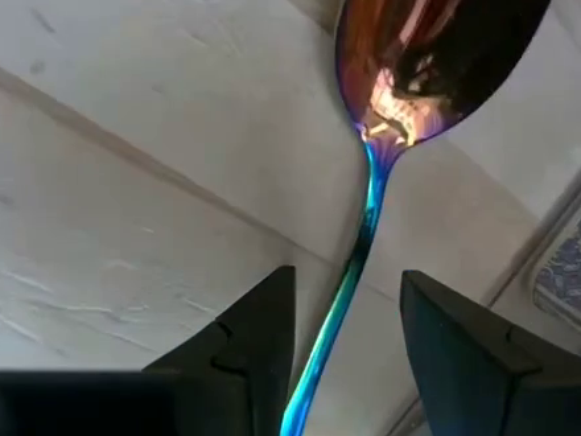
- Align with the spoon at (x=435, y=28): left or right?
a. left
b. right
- b
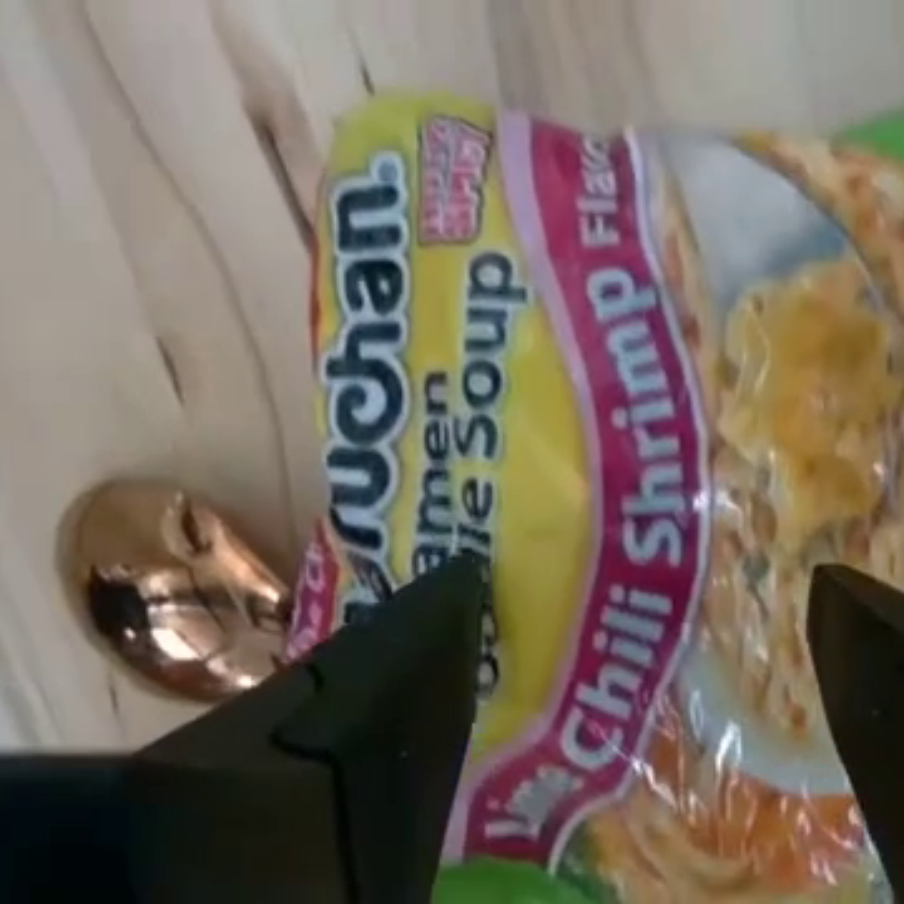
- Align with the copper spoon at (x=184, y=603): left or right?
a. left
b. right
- a
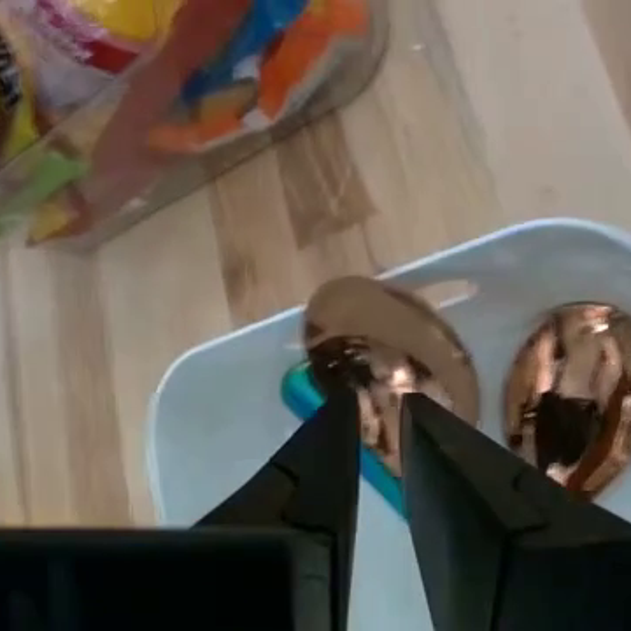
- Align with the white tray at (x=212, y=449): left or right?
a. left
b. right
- a
